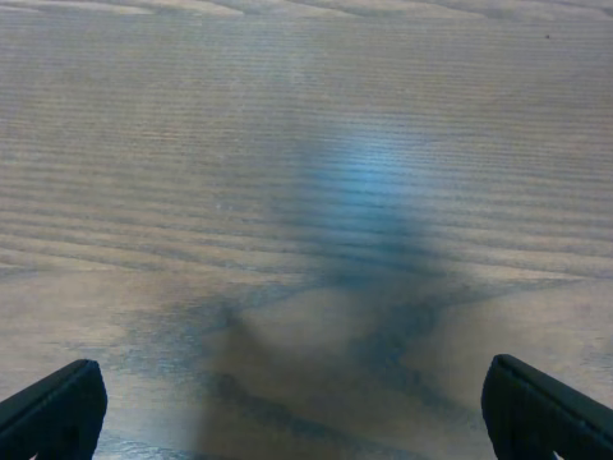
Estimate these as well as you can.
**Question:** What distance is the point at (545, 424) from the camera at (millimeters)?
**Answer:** about 76 mm

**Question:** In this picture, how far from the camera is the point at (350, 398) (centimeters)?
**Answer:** about 17.3 cm

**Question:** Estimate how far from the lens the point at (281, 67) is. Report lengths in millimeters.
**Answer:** about 254 mm

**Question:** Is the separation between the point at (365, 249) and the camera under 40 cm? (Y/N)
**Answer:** Y

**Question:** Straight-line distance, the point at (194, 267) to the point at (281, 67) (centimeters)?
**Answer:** about 13.7 cm

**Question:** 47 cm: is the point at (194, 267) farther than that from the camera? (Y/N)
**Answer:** N

